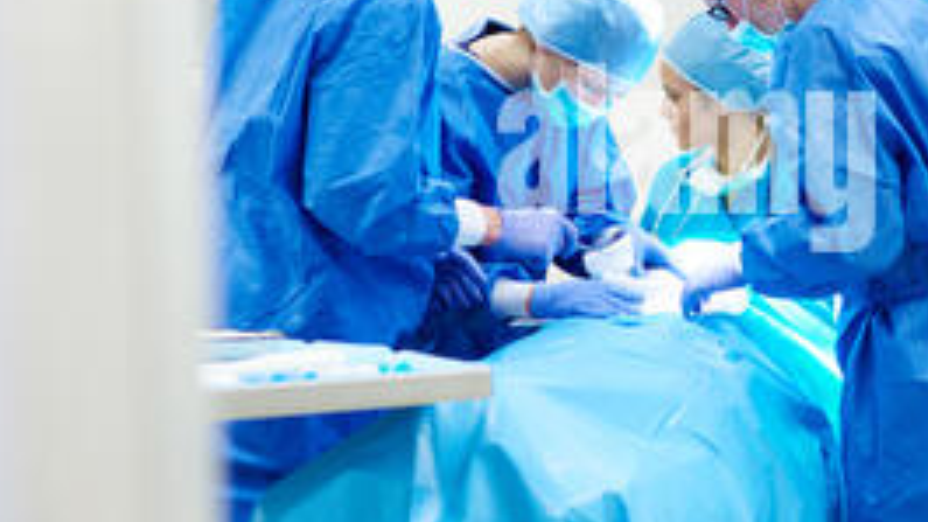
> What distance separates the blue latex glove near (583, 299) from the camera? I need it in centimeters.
Roughly 374 centimetres
